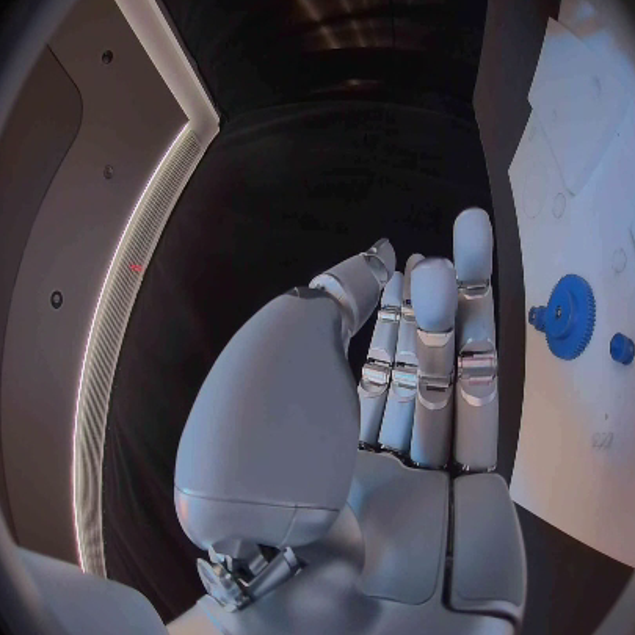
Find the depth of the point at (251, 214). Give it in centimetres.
89.8 cm from the camera.

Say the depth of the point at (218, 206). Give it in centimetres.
It's 102.4 cm away.

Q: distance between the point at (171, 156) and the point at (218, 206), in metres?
Roughly 0.734 m in a straight line.

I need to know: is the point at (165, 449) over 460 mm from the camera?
yes

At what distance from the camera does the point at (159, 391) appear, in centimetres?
Close to 80.3 cm.

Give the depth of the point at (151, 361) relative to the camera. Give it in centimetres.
That's 87.3 cm.

